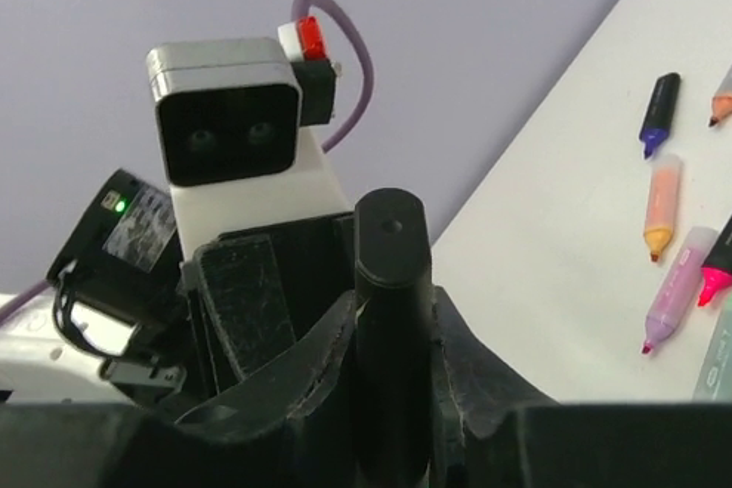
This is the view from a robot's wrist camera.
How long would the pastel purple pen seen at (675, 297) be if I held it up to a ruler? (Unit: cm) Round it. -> ~10 cm
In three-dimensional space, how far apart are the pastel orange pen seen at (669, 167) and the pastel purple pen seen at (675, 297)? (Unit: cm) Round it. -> ~13 cm
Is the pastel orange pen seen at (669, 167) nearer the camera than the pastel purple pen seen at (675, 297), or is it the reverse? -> The pastel purple pen
